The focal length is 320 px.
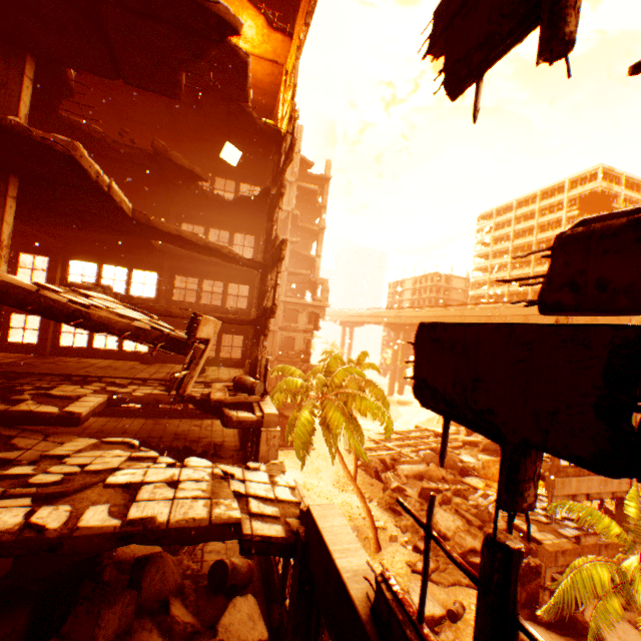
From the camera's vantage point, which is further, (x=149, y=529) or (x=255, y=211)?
(x=255, y=211)

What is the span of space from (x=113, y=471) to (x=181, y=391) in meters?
1.77

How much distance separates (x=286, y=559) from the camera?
20.6ft

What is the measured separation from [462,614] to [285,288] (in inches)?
1067

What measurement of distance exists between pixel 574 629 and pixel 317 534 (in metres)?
17.3

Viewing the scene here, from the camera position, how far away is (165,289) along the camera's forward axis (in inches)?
693

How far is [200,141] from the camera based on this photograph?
1644 cm

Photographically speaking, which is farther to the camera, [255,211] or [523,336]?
[255,211]

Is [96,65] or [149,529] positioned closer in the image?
[149,529]

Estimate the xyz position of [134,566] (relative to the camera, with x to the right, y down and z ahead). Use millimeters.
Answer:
(-3304, 4372, 5699)

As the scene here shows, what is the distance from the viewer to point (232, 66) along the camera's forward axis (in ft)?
35.2

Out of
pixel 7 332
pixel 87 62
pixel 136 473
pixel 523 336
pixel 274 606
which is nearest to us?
pixel 523 336

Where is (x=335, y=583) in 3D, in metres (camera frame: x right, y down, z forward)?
(0.17, 3.02, 3.68)

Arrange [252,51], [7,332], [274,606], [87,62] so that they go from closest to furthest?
1. [274,606]
2. [87,62]
3. [252,51]
4. [7,332]

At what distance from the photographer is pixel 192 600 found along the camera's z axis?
19.9ft

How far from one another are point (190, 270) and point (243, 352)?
5531mm

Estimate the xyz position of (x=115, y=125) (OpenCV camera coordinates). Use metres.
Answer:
(-10.09, -9.60, 15.79)

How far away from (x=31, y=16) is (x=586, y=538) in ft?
83.5

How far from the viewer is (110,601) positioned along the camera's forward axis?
4.55 meters

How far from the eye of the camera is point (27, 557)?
18.8 ft

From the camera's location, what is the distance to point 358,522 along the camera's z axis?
20875 millimetres

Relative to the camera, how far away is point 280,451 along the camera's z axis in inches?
1287

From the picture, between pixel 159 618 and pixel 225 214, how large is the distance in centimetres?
1702
